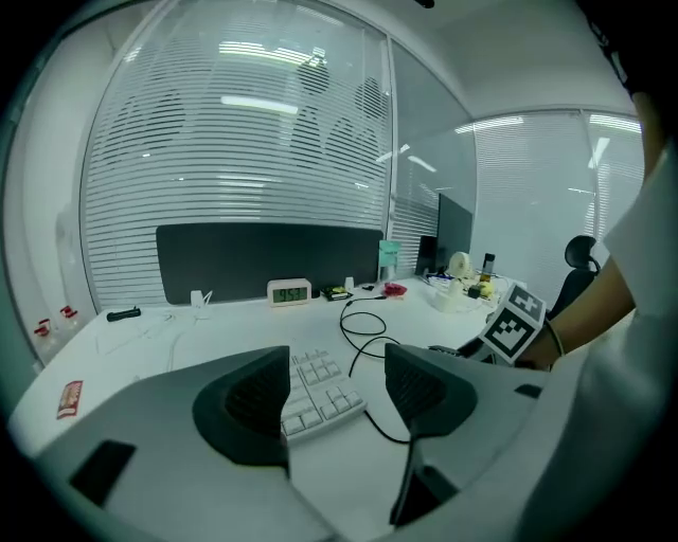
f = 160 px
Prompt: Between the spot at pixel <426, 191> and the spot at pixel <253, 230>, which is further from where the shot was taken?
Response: spot at pixel <426, 191>

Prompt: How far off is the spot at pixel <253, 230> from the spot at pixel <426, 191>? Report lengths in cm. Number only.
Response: 99.4

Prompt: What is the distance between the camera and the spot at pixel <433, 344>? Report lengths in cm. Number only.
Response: 35.2

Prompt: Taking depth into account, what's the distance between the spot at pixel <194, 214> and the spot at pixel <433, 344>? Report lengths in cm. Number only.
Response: 78.9

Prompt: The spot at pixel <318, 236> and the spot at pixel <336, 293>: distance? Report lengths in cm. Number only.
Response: 21.6

